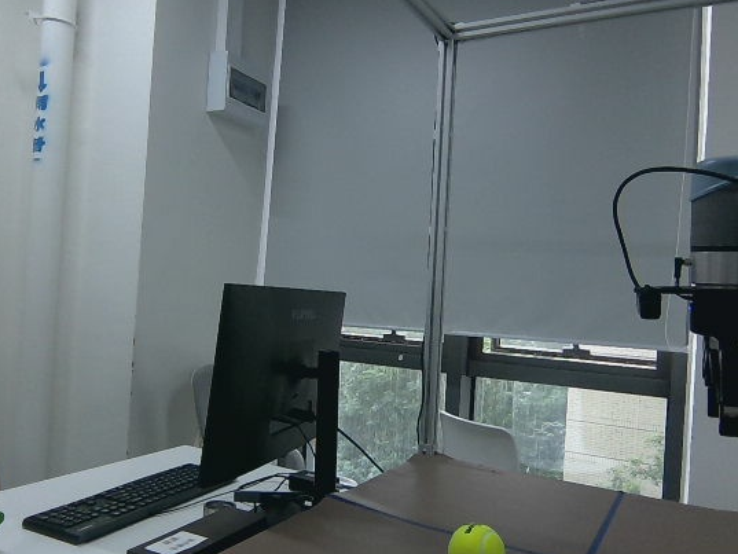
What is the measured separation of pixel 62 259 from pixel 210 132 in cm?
76.2

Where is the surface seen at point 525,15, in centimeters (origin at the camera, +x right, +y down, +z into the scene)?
(31.1, -52.0, 128.7)

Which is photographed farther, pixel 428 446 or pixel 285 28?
pixel 285 28

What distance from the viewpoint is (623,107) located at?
241.3 centimetres

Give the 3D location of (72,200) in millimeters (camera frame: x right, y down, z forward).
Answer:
(-1126, -292, 2385)

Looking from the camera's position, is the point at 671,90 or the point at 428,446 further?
the point at 671,90

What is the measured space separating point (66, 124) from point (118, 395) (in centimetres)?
102.3

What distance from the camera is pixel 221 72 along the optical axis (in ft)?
8.41

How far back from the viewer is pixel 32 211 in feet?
7.59

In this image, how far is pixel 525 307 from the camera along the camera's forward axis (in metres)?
2.53

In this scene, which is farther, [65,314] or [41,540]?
[65,314]

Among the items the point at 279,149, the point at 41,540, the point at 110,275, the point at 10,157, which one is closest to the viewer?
the point at 41,540

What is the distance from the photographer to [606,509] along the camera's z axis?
1091 millimetres

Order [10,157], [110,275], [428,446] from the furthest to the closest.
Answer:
[10,157]
[110,275]
[428,446]

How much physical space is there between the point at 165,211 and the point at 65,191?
0.40 m

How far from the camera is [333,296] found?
4.467 feet

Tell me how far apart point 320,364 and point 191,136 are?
1.61 meters

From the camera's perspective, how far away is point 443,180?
138.0cm

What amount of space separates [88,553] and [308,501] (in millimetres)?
388

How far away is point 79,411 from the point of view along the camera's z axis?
232.5cm

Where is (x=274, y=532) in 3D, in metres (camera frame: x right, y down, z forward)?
(-0.132, 0.356, 0.879)

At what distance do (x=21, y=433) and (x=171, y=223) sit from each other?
37.45 inches

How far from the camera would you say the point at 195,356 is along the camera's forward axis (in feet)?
8.35
